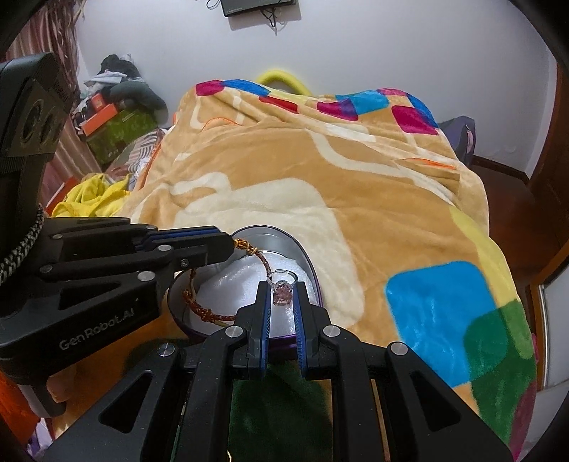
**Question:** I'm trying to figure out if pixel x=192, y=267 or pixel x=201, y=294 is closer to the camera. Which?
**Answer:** Pixel x=192, y=267.

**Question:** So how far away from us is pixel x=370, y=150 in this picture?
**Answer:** About 26.8 cm.

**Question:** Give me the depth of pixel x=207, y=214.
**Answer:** About 23.4 cm.

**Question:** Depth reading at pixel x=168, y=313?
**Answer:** About 15.8 cm.

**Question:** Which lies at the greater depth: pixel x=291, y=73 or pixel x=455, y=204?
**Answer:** Pixel x=291, y=73.

